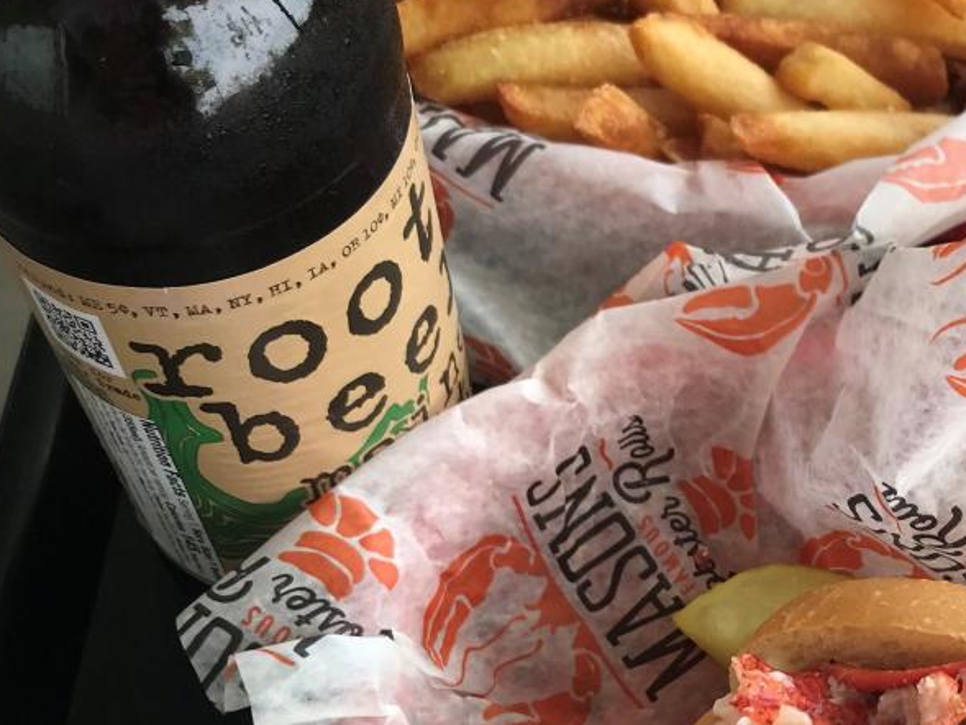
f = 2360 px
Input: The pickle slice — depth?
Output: 17.3 inches.
